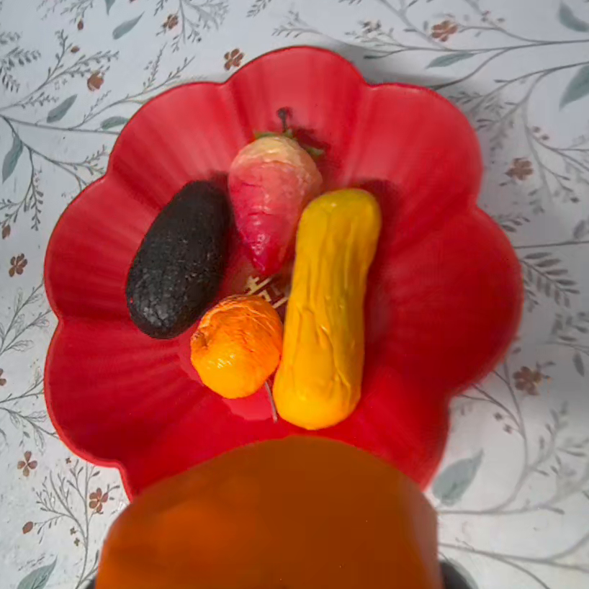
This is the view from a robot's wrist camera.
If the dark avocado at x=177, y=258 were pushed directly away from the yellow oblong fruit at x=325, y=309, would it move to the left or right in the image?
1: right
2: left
2
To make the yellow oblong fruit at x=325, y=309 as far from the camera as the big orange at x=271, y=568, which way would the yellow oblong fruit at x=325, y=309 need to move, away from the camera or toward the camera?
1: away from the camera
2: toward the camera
2
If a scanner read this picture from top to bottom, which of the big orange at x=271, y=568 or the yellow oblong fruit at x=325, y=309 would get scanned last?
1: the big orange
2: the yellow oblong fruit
1
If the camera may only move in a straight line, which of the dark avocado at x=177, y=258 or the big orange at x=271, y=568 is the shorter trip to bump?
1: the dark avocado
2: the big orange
2
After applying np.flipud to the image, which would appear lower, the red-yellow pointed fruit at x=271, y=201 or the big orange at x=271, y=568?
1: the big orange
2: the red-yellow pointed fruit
2
